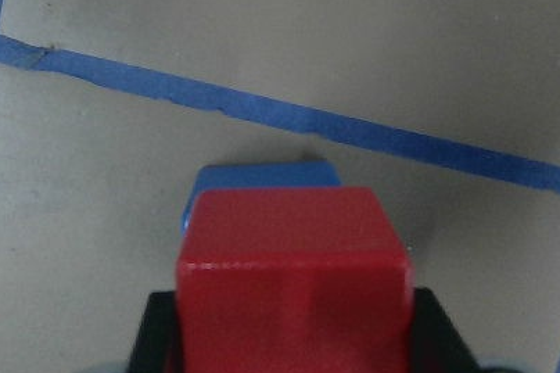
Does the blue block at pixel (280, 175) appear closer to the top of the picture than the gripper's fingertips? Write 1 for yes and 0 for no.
1
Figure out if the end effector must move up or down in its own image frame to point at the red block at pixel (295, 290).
up
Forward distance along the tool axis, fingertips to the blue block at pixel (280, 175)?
around 6.0 cm
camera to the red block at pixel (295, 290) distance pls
around 13.9 cm
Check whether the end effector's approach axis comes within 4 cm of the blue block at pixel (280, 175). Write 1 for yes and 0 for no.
1
